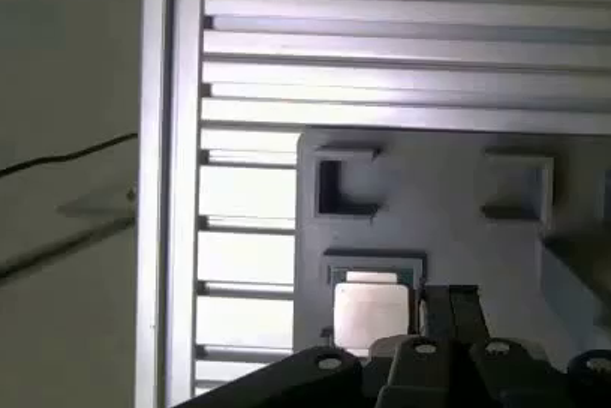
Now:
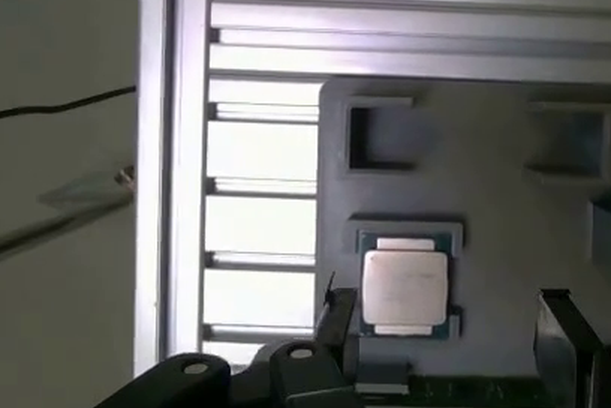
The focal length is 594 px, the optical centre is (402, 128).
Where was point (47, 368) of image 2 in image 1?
[64, 371]
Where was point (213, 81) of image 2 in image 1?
[205, 131]
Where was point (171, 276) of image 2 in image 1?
[168, 301]
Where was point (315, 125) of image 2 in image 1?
[294, 169]
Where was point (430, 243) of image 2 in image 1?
[393, 277]
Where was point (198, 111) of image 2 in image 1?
[192, 157]
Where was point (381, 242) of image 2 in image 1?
[350, 275]
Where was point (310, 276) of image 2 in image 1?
[290, 303]
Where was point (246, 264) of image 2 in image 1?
[234, 292]
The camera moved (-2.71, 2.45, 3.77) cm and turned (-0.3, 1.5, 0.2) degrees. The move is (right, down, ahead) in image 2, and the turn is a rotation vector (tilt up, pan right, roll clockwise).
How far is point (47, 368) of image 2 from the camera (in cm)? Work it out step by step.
In image 1: (64, 371)
Lens distortion: small
Corrected for the turn = (64, 371) rotated by (0.3, -1.5, -0.2) degrees = (45, 372)
Disparity in y = 372 - 368 = 4 px, too small to triangulate
Depth by eye ≈ 115.2 cm
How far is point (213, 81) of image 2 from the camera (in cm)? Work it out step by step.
In image 1: (205, 131)
Lens distortion: small
Corrected for the turn = (205, 131) rotated by (0.3, -1.5, -0.2) degrees = (188, 129)
Disparity in y = 129 - 81 = 48 px
Pixels from centre = 129 - 128 = 1 px
Depth = (focal length · move down - pixels from centre · move ahead) / disparity = (594 · 2.45 - 1 · 3.77) / 48 = (1455.3 - 3.77) / 48 = 1451.53 / 48 = 30.2 cm
